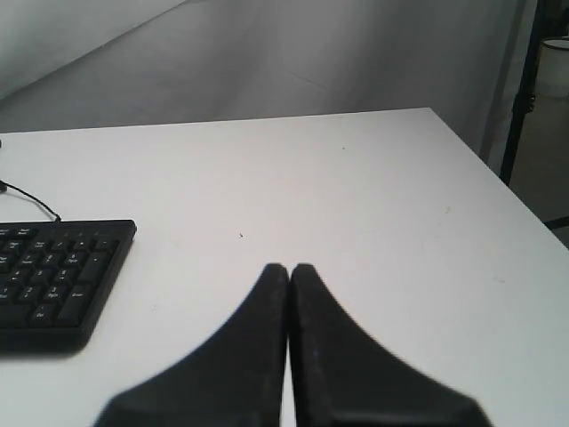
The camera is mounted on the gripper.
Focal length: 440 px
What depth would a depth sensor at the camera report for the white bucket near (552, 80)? Maybe 236.3cm.
